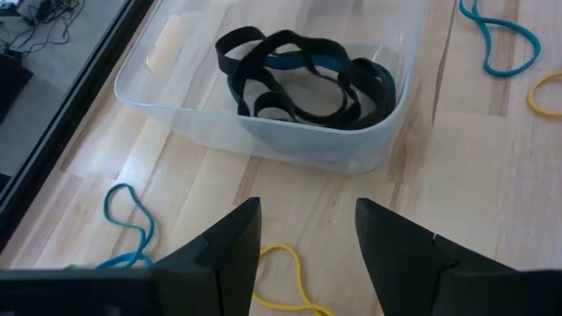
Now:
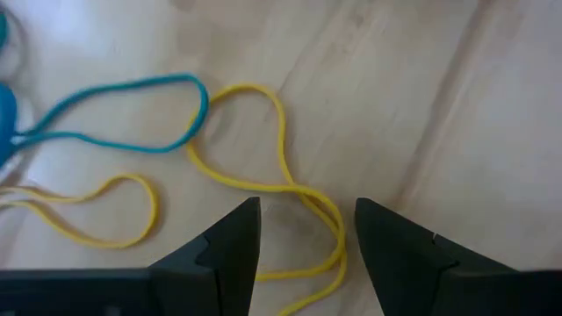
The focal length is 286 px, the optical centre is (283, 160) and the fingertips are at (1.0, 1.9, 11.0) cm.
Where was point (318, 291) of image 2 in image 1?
out of view
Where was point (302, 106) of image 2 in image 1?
[309, 254]
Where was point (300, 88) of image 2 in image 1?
[307, 244]
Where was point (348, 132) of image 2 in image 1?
[337, 267]
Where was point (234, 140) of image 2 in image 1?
[272, 279]
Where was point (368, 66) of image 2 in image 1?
[342, 227]
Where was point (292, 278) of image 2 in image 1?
out of view
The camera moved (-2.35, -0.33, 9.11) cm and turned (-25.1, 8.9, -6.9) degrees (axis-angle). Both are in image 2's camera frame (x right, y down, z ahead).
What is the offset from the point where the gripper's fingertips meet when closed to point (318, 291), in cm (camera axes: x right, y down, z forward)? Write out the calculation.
In image 1: out of view, so can't triangulate
Depth by eye ≈ 11.2 cm
Right of the camera = (x - centre x) × depth / focal length = (318 - 283) × 11.2 / 286 = 1.4 cm
Down from the camera = (y - centre y) × depth / focal length = (291 - 160) × 11.2 / 286 = 5.1 cm
From the fingertips = (right, down, depth) - fingertips = (1.4, 5.1, 11.2) - (1.0, 1.9, 11.0) = (0.4, 3.2, 0.2) cm
Would the fingertips close on that exact spot? no
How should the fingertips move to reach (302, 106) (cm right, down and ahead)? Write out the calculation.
In image 1: (309, 254)
Lens distortion: small
Corrected for the turn = (309, 254) rotated by (25.1, -8.9, 6.9) degrees = (260, 125)
Disparity in x = 260 - 302 = -42 px
Pixels from centre = 260 - 283 = -23 px
Depth = (focal length × move right - pixels from centre × move ahead) / disparity = (286 × (-2.35) - (-23) × 9.11) / (-42) = (-672.1 - (-209.53)) / (-42) = -462.57 / (-42) = 11.0 cm
Right of the camera = (x - centre x) × depth / focal length = (302 - 283) × 11.0 / 286 = 0.7 cm
Down from the camera = (y - centre y) × depth / focal length = (106 - 160) × 11.0 / 286 = -2.1 cm
From the fingertips = (right, down, depth) - fingertips = (0.7, -2.1, 11.0) - (1.0, 1.9, 11.0) = (-0.3, -4.0, 0.0) cm
Would the fingertips close on that exact spot? no
